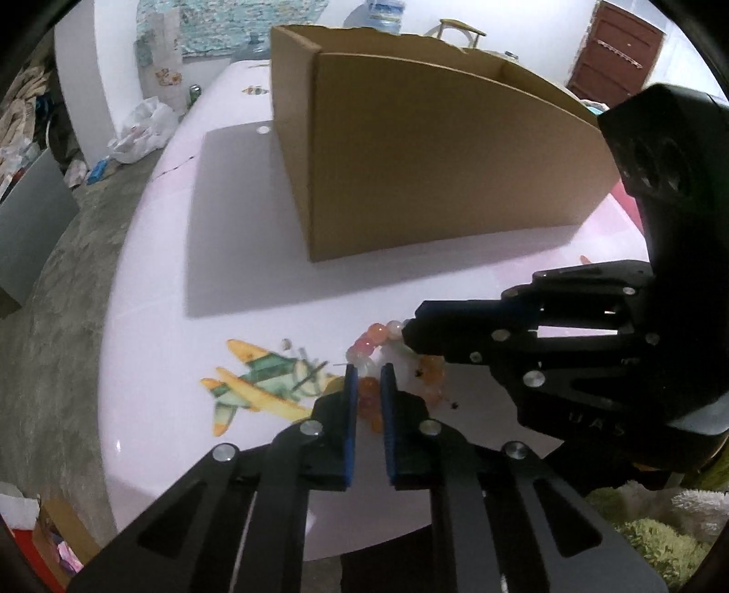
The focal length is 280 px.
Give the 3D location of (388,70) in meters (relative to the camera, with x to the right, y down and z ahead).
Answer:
(0.008, -0.079, 0.069)

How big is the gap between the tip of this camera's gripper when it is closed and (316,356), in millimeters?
26

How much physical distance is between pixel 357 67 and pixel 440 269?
12.8 cm

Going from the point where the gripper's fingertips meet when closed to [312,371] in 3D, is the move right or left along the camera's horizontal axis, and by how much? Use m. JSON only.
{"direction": "left", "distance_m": 0.025}

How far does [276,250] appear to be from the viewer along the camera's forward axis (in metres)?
0.161

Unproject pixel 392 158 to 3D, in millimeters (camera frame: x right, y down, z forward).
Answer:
(12, -63, 107)

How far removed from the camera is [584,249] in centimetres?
21.6

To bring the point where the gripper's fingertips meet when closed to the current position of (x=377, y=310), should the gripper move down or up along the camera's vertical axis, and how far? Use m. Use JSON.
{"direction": "up", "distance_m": 0.033}

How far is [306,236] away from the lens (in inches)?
5.86

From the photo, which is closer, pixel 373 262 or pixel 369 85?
pixel 369 85

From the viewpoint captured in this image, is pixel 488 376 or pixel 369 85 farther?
pixel 488 376

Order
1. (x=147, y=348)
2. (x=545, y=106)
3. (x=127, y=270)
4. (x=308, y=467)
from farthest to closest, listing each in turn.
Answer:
(x=127, y=270) → (x=147, y=348) → (x=545, y=106) → (x=308, y=467)

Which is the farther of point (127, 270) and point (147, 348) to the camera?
point (127, 270)

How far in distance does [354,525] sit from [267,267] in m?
0.143

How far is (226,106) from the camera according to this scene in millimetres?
266

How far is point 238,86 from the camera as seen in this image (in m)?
0.311

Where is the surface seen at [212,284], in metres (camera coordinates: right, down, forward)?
(-0.088, -0.013, 0.144)

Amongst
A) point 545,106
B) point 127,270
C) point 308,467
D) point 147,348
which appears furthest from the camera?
point 127,270

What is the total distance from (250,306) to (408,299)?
0.285ft

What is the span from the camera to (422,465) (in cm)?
6.7

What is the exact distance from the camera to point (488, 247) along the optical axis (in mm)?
188

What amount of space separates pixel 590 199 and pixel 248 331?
11.67 inches

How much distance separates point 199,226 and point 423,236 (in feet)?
0.492

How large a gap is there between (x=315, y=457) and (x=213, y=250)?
14.1 centimetres

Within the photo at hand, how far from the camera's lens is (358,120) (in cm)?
8.6

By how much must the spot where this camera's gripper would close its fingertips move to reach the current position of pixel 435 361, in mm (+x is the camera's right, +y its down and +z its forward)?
(36, -7, 8)

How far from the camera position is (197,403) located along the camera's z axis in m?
0.113
